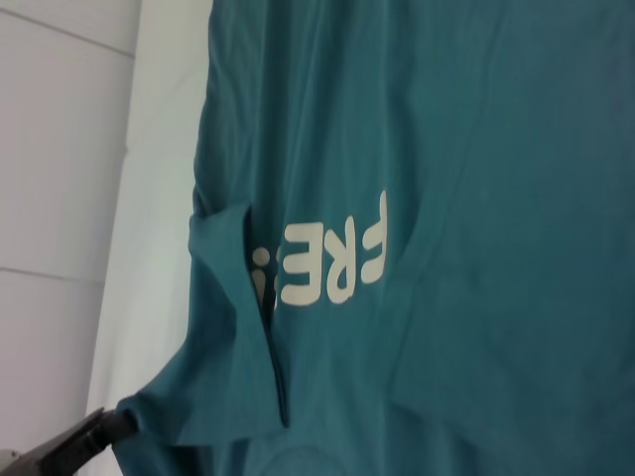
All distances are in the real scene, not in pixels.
Measure the straight-line distance from pixel (562, 242) to pixel (479, 133).
That's roughly 0.073 m.

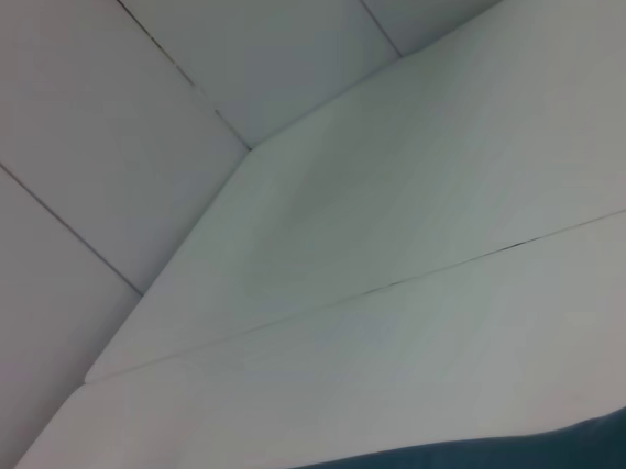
Measure the straight-line distance from pixel (363, 421) to pixel (331, 7).
That's roughly 0.798 m.

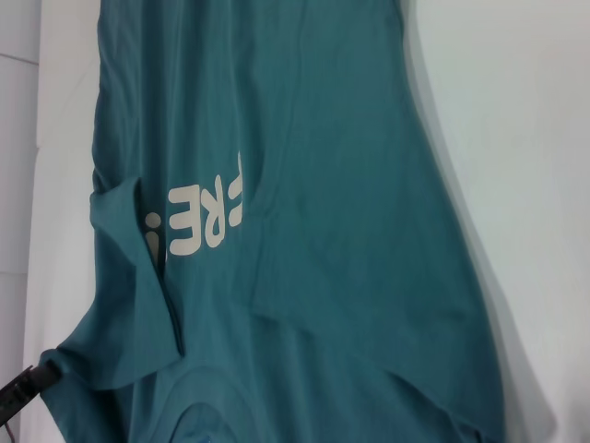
Measure the straight-line distance from pixel (409, 427) to pixel (127, 144).
That's roughly 0.437 m.

